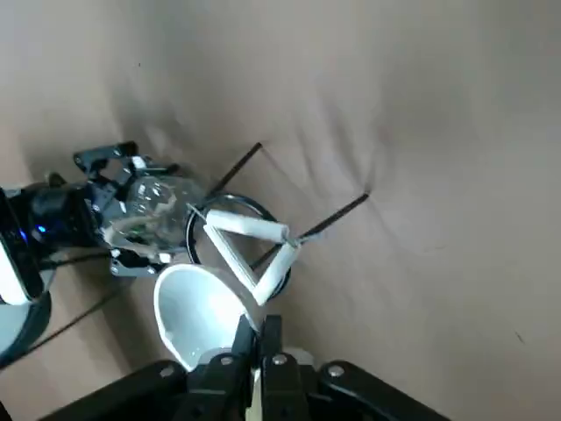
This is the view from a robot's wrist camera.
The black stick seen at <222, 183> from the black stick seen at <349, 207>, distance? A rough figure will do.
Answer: Roughly 5 in in a straight line.
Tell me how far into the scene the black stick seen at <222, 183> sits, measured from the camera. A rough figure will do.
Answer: Approximately 14 in.
